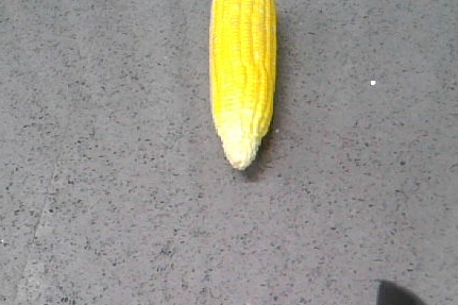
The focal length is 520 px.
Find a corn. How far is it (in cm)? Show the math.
Location: (243, 11)
Endpoints: (210, 72), (274, 72)
Apparent size = 274 - 210 = 64 px
Actual size ≈ 4.4 cm
Distance from the camera = focal length * actual size / apparent size = 520 * 4.4 / 64 = 35.8 cm
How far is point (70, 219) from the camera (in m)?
0.336
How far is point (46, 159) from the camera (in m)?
0.367
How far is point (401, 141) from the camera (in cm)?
36.4
